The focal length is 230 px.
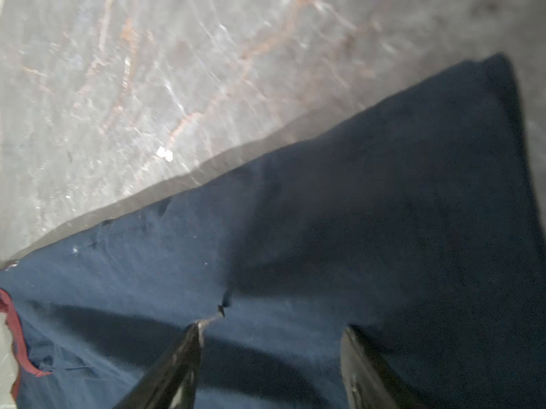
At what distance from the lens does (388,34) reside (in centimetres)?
7.5

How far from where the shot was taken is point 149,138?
14.4cm

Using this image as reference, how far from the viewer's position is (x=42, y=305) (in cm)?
24.5

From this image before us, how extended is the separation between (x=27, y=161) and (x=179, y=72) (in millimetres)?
257

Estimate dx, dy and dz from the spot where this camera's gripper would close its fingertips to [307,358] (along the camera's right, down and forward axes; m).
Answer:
(0.017, 0.018, 0.014)

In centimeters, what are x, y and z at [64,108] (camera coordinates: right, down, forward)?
(-17.6, -7.6, 19.5)

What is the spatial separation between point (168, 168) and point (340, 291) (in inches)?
4.51

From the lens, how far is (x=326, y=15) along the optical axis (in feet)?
0.275

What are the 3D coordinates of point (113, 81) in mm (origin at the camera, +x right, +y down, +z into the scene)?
(-107, -78, 155)

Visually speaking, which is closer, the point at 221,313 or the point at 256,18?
the point at 256,18

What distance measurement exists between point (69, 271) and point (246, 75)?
232mm

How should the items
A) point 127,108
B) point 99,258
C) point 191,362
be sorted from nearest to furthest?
point 191,362, point 127,108, point 99,258

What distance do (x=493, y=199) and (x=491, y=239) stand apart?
0.012 meters

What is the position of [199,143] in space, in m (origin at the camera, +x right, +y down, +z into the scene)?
(-0.039, -0.031, 0.124)

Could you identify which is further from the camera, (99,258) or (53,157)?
(53,157)

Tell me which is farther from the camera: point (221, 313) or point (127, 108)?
point (127, 108)

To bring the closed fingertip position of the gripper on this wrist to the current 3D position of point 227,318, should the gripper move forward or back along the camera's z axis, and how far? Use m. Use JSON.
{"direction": "forward", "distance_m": 0.029}

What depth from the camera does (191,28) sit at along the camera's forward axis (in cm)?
11.6

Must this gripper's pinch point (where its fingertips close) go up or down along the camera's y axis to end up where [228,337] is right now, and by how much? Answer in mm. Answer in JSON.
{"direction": "down", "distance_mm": 19}

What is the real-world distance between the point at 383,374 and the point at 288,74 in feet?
0.338

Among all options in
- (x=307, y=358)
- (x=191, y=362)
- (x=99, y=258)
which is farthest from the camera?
(x=99, y=258)

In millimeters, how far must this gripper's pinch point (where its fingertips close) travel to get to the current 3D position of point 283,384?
39

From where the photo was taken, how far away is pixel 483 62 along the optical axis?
0.065 m

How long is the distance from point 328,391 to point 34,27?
0.339m

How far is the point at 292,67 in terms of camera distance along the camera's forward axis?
0.093 meters

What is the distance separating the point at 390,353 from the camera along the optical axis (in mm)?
87

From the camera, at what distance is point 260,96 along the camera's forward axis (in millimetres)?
102
